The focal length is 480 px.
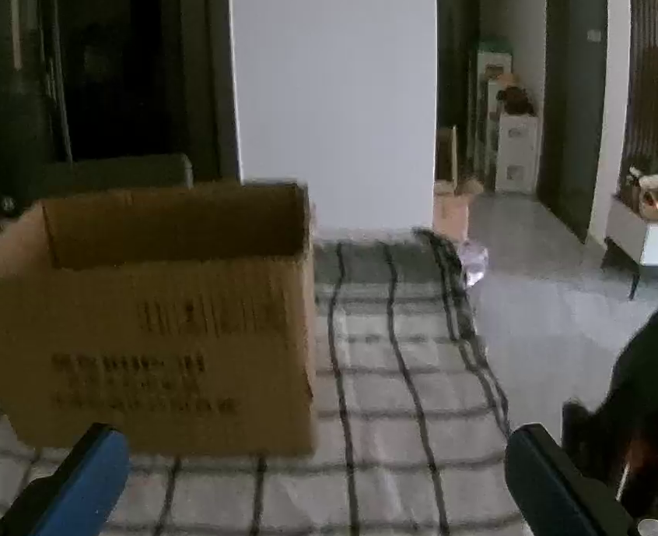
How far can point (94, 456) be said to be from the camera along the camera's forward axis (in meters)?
0.090

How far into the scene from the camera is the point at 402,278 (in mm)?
551

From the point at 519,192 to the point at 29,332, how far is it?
11.652 feet

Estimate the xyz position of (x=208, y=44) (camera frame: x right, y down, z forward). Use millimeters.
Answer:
(-381, -715, 1385)

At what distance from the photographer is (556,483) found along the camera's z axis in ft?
0.271

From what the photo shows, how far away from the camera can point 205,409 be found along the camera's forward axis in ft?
0.930

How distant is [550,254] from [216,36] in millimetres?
1973

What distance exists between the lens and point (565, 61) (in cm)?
276.0

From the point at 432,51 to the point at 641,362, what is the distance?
1.172 meters

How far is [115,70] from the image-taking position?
57.96 inches

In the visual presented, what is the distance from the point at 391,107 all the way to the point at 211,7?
2.041 ft

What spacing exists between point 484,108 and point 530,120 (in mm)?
503

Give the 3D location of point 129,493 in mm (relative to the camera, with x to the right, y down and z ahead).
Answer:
(-131, 148, 273)

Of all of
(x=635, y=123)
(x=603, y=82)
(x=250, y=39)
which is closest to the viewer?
(x=250, y=39)

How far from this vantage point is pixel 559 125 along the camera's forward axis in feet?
9.762

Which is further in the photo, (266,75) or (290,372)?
(266,75)

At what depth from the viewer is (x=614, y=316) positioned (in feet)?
5.898

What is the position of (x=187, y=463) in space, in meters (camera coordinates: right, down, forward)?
(-0.097, 0.134, 0.301)

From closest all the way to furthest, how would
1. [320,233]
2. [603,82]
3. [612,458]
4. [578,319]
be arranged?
[612,458] → [320,233] → [578,319] → [603,82]

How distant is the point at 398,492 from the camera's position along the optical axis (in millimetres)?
278

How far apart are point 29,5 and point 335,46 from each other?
1167 mm

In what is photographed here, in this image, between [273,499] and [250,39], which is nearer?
[273,499]

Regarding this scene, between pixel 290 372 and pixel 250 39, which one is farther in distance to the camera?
pixel 250 39
